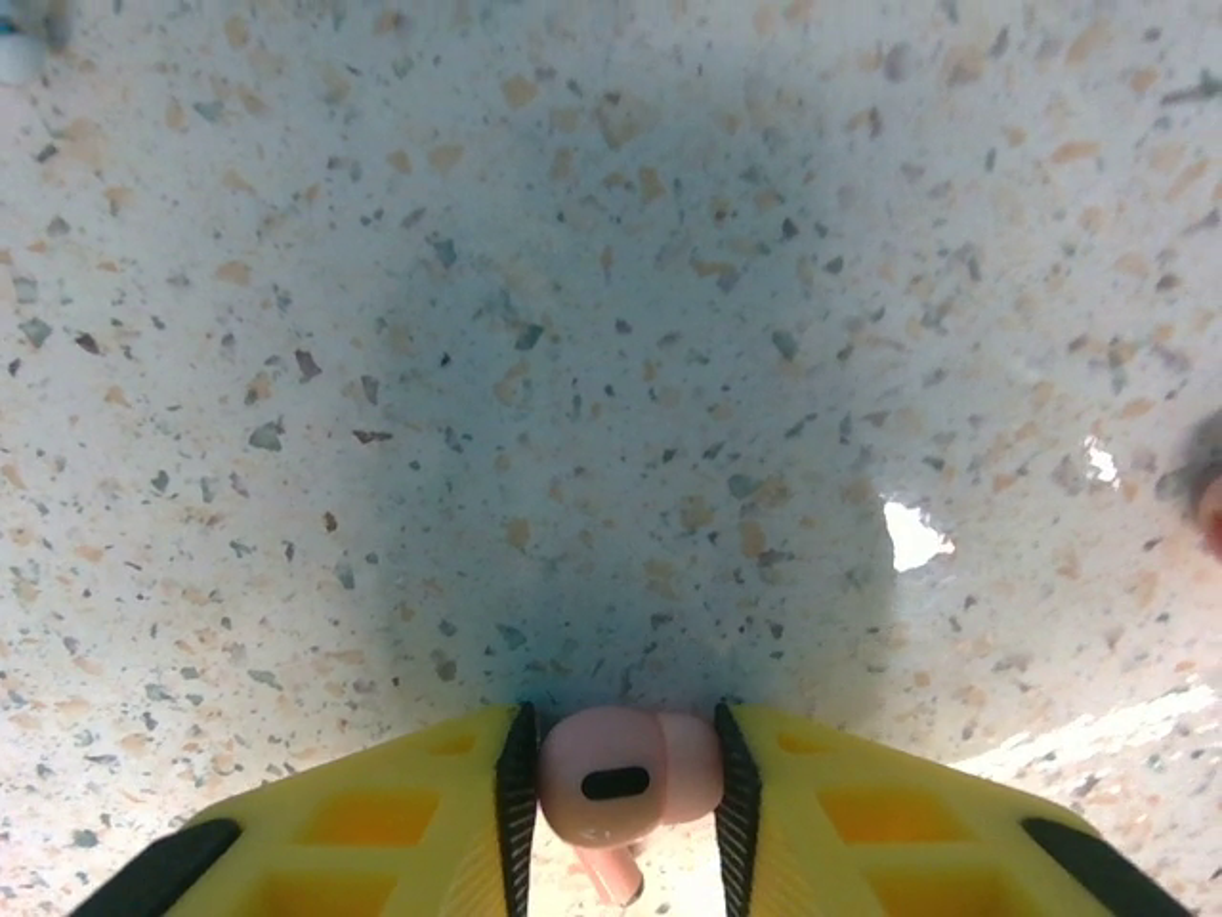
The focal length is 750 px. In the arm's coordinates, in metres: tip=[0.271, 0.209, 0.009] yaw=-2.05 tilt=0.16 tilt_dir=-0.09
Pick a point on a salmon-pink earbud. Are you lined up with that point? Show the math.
Salmon-pink earbud: pixel (627, 768)
Where the gripper would land: (624, 743)
Gap right in the picture: about 0.000 m
Gap up in the picture: about 0.004 m
Picture right, in the arm's axes = (cos(yaw), sin(yaw)) = (cos(-2.05), sin(-2.05)) = (-0.461, -0.887)
Picture up, in the arm's axes = (-sin(yaw), cos(yaw)) = (0.887, -0.461)
Move = gap right * picture right + gap up * picture up = 0.000 * (-0.461, -0.887) + 0.004 * (0.887, -0.461) = (0.004, -0.002) m
Goal = tip + move = (0.271, 0.209) + (0.004, -0.002) = (0.275, 0.207) m
Distance to move = sqrt(0.004^2 + (-0.002)^2) = 0.004 m
Lined up (within 0.02 m)? 0.004 < 0.02, so yes
